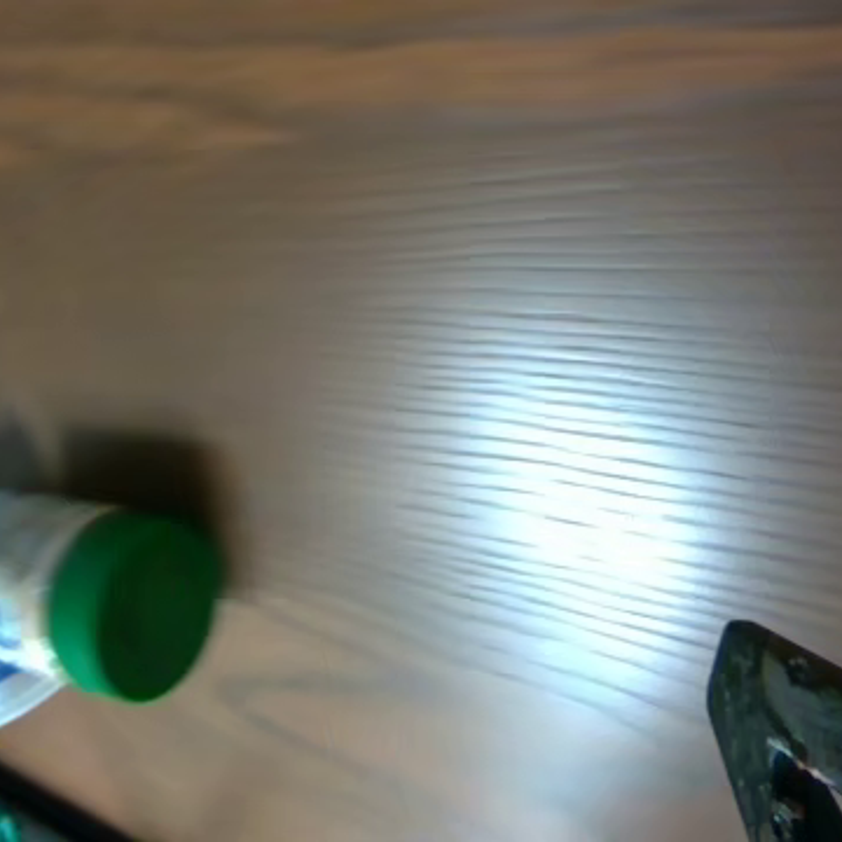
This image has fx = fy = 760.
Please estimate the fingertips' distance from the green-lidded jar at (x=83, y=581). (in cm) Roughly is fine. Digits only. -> 18
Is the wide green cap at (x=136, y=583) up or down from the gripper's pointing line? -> down
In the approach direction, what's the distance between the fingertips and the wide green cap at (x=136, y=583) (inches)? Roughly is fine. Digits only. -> 6
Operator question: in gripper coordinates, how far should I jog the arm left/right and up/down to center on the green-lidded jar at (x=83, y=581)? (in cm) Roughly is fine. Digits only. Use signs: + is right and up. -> (-8, -8)
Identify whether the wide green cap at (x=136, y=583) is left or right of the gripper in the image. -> left
